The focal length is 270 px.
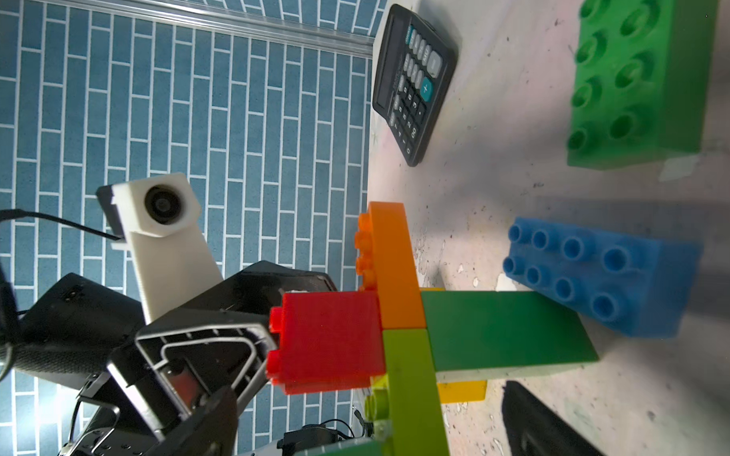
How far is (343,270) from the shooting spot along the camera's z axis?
0.735 meters

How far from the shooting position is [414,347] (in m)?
0.102

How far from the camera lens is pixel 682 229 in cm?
9.3

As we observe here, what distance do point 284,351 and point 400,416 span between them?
46mm

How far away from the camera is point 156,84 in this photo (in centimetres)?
62.9

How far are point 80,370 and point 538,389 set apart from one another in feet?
0.968

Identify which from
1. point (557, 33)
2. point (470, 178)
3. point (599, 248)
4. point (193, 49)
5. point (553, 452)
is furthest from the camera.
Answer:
point (193, 49)

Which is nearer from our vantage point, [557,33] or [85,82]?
[557,33]

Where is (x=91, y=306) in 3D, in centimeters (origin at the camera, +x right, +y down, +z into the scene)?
(-18.9, 5.0, 18.2)

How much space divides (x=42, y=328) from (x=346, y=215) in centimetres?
59.6

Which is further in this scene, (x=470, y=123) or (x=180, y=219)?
(x=470, y=123)

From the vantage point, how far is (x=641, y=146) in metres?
0.092

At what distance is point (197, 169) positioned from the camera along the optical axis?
65.4cm

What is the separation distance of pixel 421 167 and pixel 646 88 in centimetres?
23.8

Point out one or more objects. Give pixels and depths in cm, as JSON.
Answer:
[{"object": "lime brick", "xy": [410, 400], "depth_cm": 9.2}, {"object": "half-built lego fork", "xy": [402, 325], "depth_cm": 10.7}, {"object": "dark green brick", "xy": [503, 328], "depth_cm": 11.5}, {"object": "blue brick", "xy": [597, 274], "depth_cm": 10.1}]

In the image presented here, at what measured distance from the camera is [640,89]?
9.2cm

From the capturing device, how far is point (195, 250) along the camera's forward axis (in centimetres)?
17.8

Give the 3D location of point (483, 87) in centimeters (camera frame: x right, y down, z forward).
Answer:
(9.1, -10.1, 21.5)
